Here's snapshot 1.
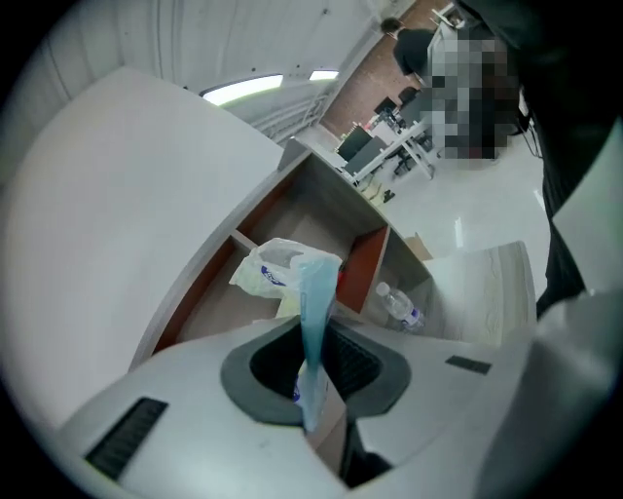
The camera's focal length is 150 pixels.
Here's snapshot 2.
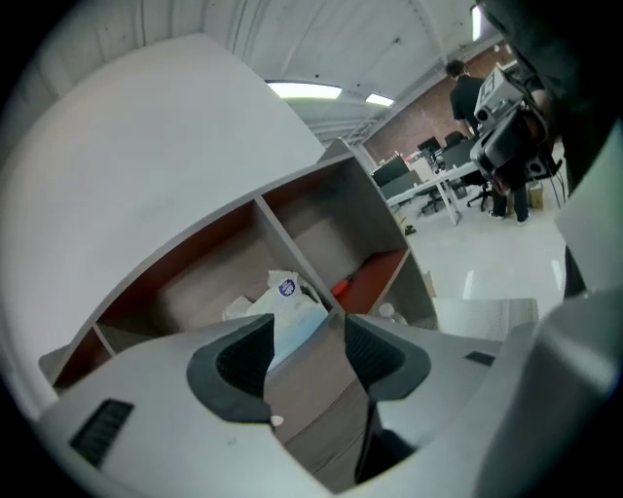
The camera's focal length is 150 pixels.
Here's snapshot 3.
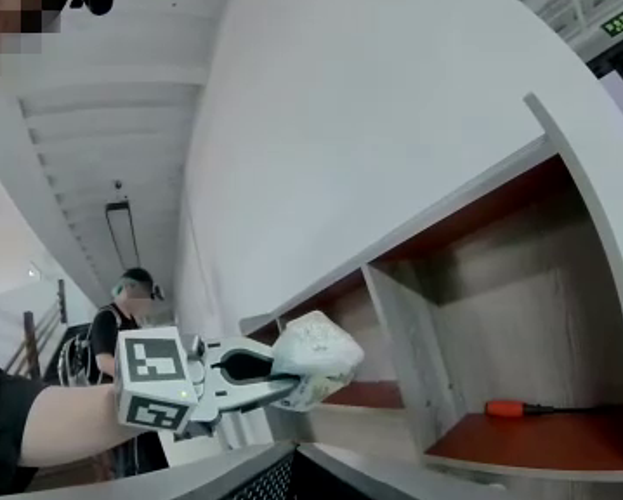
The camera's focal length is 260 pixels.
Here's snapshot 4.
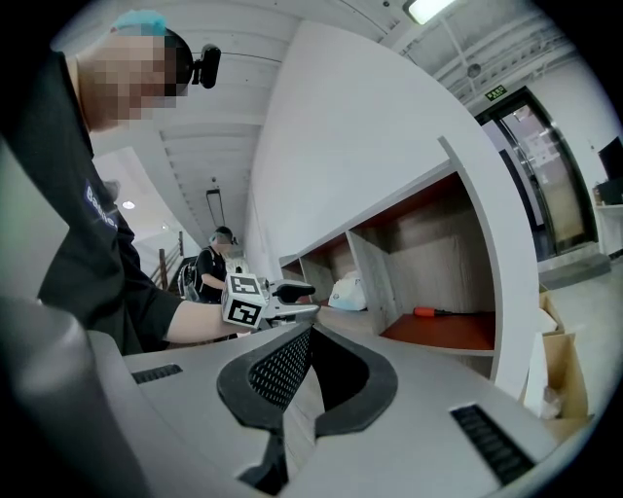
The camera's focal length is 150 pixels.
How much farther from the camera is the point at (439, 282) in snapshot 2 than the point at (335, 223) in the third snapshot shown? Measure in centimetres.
86.0cm.
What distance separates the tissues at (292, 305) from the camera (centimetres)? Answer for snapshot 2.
About 20.0cm.
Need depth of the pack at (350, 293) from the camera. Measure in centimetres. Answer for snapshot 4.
About 38.8cm.
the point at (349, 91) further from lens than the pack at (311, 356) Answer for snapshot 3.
Yes.
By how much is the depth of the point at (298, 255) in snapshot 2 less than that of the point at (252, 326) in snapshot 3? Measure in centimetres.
61.1cm.
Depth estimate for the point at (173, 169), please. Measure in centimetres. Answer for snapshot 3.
About 212.1cm.
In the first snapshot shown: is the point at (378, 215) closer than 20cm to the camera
No.
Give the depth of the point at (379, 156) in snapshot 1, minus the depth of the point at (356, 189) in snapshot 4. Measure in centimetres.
153.2cm.
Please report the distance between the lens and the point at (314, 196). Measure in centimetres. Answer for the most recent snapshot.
About 69.3cm.
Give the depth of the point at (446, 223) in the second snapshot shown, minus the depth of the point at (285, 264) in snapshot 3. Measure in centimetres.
142.0cm.
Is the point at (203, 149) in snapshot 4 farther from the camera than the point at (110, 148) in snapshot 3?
No.
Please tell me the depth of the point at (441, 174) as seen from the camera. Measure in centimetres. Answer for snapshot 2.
About 168.0cm.
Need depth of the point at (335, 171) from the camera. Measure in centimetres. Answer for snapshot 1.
About 32.0cm.
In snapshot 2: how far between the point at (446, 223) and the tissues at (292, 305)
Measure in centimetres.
About 336.6cm.
